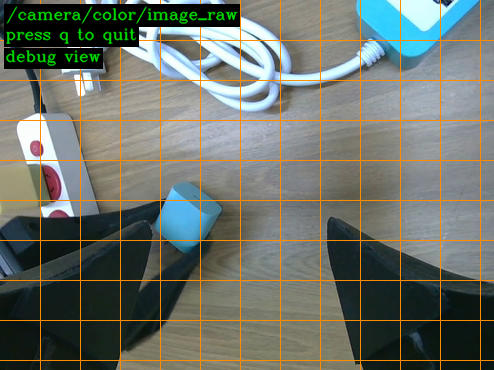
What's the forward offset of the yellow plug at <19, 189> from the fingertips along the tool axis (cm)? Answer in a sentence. In the pointing direction, the distance still to close between the jaws and the yellow plug at <19, 189> is 8.9 cm.
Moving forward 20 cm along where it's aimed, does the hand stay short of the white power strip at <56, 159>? no
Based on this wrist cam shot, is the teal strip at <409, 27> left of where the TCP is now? no
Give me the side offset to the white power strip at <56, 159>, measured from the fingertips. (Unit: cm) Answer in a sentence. Lining my fingers up with the white power strip at <56, 159> takes a sideways move of 17.4 cm left.
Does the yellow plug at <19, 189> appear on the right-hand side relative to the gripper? no
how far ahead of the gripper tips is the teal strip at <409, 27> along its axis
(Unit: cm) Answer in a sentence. The axial distance from the jaws to the teal strip at <409, 27> is 8.5 cm.
